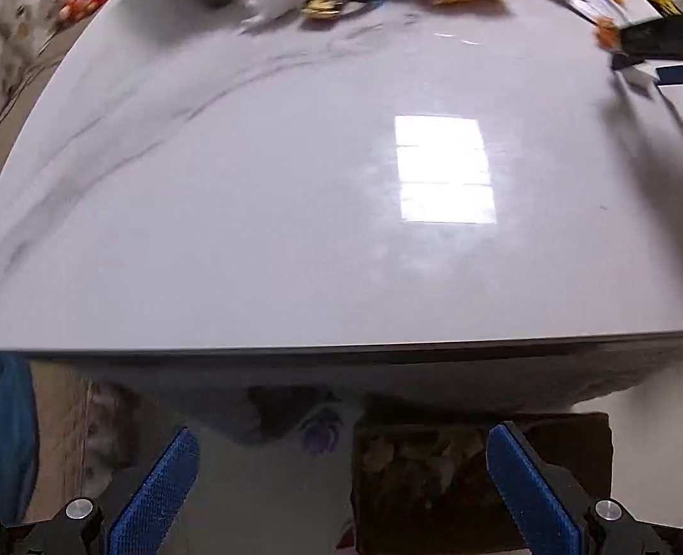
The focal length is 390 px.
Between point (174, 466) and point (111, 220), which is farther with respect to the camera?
point (111, 220)

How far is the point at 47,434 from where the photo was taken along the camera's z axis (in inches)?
20.38

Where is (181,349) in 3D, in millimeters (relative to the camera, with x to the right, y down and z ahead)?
(-79, 34, 179)

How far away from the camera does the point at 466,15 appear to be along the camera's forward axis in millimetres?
281

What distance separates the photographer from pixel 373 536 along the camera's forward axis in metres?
0.47

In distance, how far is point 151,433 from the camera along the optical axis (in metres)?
0.83

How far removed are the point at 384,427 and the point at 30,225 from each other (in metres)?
0.45

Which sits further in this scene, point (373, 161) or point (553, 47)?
point (553, 47)

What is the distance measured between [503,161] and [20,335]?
0.32m

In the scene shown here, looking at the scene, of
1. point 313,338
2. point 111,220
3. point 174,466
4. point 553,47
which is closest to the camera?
point 174,466

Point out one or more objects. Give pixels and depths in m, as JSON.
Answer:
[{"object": "brown box", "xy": [444, 484], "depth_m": 0.674}]

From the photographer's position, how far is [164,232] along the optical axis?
0.671ft

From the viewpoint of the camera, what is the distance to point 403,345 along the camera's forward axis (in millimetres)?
176

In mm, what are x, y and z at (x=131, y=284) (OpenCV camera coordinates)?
(-115, 1, 194)

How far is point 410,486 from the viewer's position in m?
0.68

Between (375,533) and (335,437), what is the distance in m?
0.34

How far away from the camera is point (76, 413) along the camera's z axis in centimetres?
60.8

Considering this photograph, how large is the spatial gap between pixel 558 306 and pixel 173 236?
8.19 inches
